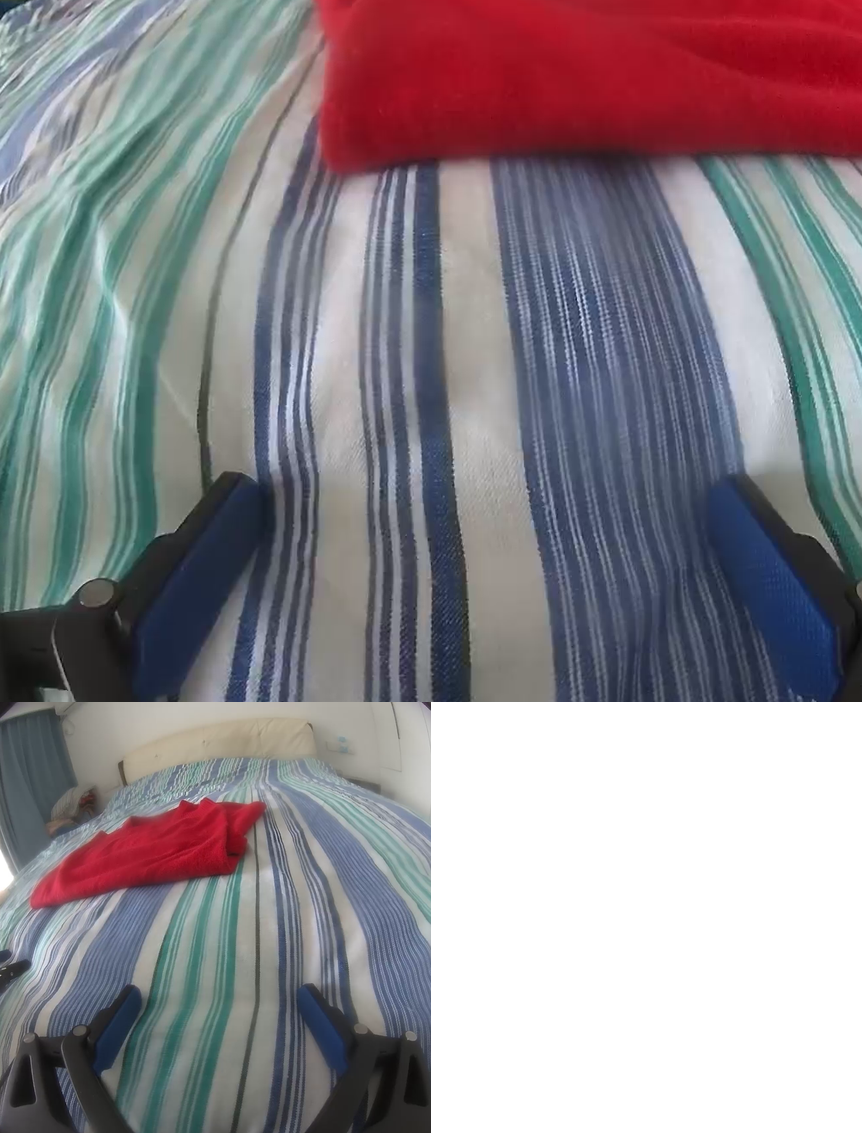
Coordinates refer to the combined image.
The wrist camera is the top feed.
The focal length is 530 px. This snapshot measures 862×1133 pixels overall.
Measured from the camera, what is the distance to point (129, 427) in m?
0.104

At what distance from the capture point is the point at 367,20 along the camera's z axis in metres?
0.161

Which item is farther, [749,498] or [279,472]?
[279,472]

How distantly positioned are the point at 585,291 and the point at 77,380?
0.414ft

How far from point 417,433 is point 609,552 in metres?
0.041

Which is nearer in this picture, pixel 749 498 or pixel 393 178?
pixel 749 498

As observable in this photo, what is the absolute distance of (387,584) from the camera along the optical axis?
83 millimetres

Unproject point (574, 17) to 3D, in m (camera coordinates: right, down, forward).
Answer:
(0.046, -0.112, 0.148)

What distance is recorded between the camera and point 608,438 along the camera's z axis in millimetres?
94

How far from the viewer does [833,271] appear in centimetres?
10.2

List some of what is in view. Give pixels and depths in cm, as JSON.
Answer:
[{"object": "striped bedspread", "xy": [404, 360], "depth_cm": 10.7}, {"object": "red knitted garment", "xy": [661, 51], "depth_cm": 13.5}]

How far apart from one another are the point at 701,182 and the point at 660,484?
8.7 centimetres

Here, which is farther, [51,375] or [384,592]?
[51,375]

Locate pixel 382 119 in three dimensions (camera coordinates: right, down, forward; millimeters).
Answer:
(-15, -67, 143)

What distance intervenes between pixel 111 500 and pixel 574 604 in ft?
0.304

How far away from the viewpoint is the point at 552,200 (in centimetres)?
12.8

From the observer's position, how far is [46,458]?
0.333 feet

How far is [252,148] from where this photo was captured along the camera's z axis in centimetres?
16.0
